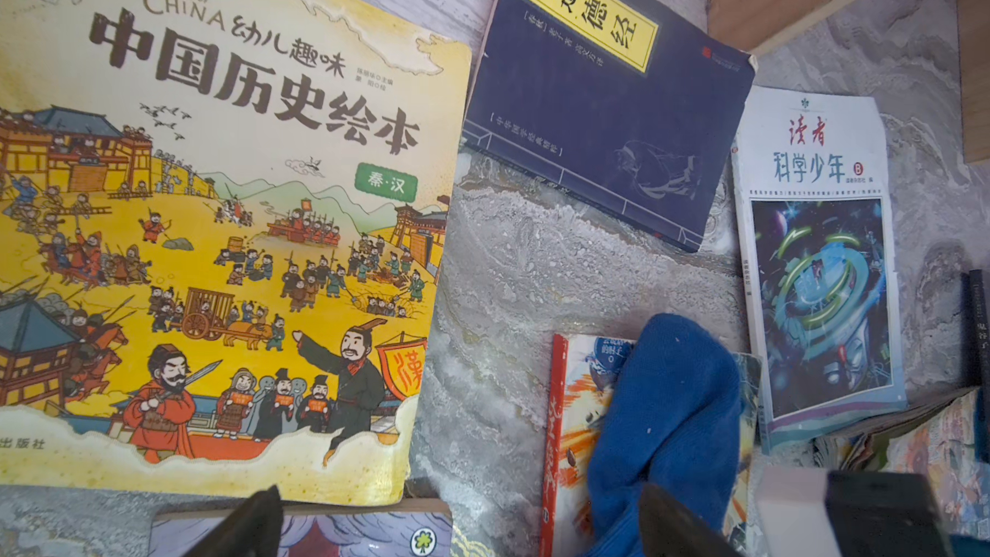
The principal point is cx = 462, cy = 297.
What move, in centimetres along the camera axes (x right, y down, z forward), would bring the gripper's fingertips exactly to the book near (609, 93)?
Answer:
(9.3, -16.8, 13.6)
